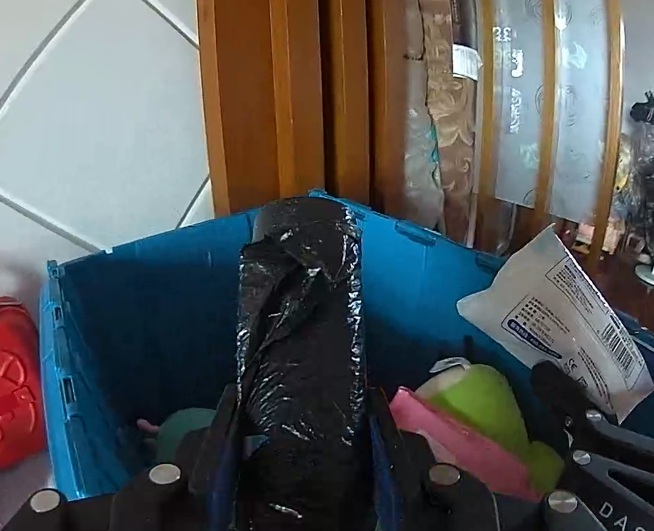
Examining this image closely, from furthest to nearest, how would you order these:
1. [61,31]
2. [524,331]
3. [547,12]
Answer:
[547,12], [61,31], [524,331]

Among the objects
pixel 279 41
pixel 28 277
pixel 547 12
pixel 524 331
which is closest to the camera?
pixel 524 331

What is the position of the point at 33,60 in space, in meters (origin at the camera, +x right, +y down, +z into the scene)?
(-0.423, -0.316, 0.425)

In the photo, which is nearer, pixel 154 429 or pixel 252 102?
pixel 154 429

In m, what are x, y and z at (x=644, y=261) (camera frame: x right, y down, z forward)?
(2.631, -0.088, 2.586)

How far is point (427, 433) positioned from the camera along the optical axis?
0.264 meters

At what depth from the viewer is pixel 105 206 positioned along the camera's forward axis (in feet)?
1.929

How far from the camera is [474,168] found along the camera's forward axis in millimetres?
1101

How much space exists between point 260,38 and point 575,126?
0.909 meters

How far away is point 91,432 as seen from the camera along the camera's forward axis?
0.612 feet

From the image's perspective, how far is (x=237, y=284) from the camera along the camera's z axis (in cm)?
53.4

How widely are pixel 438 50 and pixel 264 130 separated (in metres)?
0.567

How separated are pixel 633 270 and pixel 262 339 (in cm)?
344.7

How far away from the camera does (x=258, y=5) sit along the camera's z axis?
56.6 cm

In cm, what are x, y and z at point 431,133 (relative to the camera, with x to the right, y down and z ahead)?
(26.7, -33.6, 97.1)

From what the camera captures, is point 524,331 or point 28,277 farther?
point 28,277

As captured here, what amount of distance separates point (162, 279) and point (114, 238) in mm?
222

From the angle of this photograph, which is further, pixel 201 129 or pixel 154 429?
pixel 201 129

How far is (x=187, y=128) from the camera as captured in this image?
658 millimetres

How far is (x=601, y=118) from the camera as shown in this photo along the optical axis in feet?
2.946

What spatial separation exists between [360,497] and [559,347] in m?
0.109

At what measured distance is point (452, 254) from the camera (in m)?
0.392

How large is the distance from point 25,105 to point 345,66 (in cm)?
55.6
